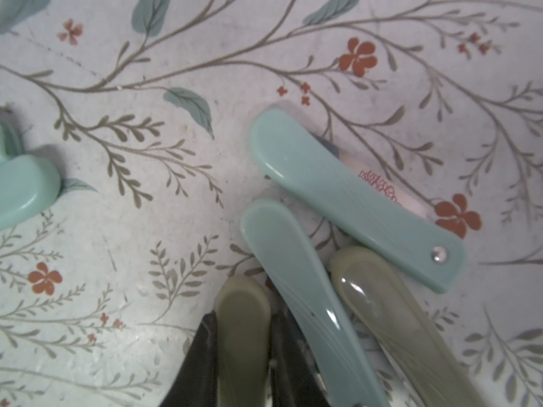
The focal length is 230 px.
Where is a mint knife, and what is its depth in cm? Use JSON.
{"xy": [302, 281], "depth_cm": 9.2}
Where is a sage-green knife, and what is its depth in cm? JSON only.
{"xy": [244, 338], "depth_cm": 8.7}
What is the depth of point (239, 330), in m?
0.09
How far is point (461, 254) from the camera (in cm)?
9.0
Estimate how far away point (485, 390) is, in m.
0.10
